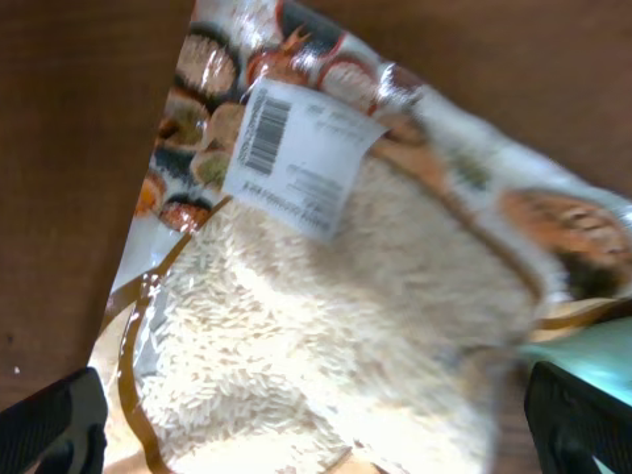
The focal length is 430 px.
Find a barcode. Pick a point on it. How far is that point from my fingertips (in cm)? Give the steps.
Where the fingertips would meet: pixel (314, 389), depth ≈ 9.5 cm
Barcode: pixel (260, 162), depth ≈ 13.0 cm
Ahead = object depth − fingertip depth = 13.0 − 9.5 = 3.5 cm
Right of the fingertips ≈ -1.7 cm
Down from the fingertips ≈ -5.7 cm
Distance = √(ahead² + right² + down²) = √(3.5² + (-1.7)² + (-5.7)²) = 6.9 cm
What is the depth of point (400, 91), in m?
0.122
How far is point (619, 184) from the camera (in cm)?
12.8
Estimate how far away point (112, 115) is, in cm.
18.2
